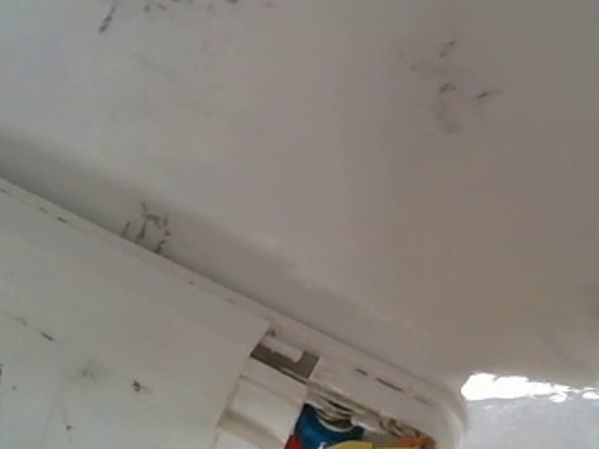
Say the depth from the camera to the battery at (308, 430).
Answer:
10.7cm, roughly.
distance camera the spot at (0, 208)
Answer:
I'd say 11.5cm.
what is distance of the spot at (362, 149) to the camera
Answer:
I'd say 10.1cm.
